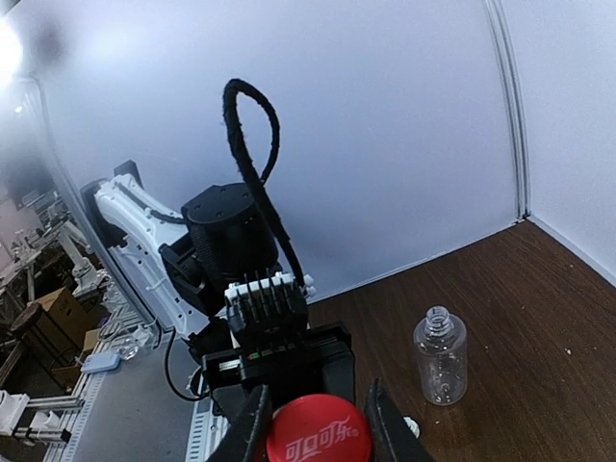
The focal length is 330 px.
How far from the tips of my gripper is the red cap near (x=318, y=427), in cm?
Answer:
about 1.4 cm
